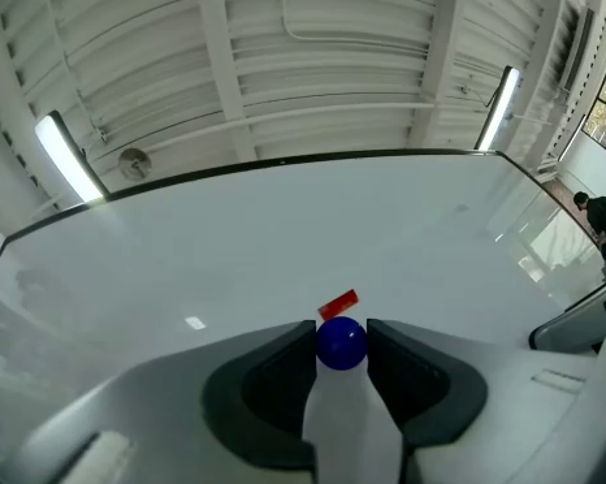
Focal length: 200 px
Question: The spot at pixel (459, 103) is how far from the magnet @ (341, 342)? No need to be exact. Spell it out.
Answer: Two hundred thirty-eight centimetres

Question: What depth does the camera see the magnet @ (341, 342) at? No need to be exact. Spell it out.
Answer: Nine centimetres

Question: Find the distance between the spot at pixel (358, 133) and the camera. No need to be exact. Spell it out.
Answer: One hundred forty-six centimetres

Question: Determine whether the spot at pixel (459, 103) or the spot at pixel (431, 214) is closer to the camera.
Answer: The spot at pixel (431, 214)

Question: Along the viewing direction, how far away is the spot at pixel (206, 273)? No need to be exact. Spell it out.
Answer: Eighteen centimetres

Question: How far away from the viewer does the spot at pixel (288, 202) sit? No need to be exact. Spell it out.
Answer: Twenty-two centimetres

